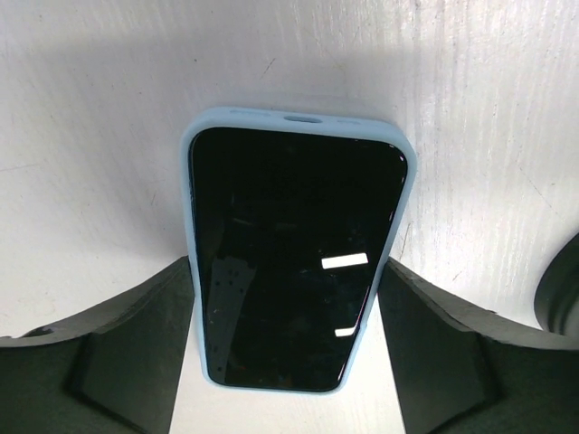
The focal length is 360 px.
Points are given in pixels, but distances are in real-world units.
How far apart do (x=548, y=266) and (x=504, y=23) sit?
0.099 metres

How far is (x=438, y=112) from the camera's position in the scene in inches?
4.20

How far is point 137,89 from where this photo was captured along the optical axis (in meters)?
0.106

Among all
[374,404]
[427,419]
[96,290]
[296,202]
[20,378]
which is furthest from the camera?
[374,404]

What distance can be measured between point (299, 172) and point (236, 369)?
11.0 centimetres

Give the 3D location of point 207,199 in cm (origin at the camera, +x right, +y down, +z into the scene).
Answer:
(-2.7, -0.7, 11.4)

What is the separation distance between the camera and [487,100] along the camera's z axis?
104 millimetres

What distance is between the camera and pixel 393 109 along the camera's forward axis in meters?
0.107

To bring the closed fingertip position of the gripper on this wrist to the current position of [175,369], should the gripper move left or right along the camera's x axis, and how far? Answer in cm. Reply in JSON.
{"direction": "left", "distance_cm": 3.7}

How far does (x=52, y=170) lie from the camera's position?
124mm

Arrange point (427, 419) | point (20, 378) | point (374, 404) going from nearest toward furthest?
point (20, 378)
point (427, 419)
point (374, 404)

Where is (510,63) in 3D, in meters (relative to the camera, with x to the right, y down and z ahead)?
(0.061, -0.044, 0.098)

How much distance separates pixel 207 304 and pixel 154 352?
4.5cm

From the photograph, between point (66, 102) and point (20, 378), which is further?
point (66, 102)

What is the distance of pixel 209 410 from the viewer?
0.764ft

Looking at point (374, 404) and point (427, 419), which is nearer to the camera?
point (427, 419)

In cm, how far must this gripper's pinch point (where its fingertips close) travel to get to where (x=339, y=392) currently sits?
10.9

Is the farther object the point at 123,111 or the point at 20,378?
the point at 123,111

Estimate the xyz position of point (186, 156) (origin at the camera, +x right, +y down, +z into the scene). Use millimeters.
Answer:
(-31, -20, 106)

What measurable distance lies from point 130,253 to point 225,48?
9.3 centimetres

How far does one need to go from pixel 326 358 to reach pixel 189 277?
7.5 centimetres

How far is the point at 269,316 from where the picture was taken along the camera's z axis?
14.7 centimetres

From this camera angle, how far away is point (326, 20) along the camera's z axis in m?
0.093

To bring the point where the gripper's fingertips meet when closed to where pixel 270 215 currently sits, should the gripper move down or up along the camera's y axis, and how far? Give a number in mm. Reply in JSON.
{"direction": "up", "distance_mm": 19}

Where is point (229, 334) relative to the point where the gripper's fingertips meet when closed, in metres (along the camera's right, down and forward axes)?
(-0.025, 0.031, 0.005)

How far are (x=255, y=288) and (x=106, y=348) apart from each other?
0.225 ft

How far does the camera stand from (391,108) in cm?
10.7
